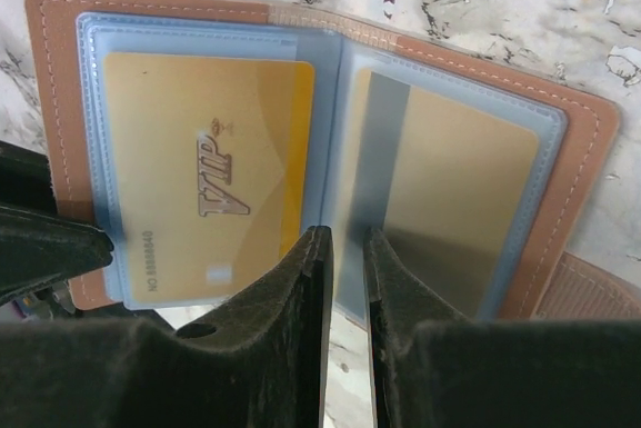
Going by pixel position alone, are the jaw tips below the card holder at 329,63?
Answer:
Yes
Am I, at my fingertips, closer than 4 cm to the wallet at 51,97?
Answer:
No
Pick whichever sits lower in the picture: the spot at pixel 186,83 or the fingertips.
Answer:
The fingertips
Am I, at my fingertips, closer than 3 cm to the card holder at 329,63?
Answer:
No
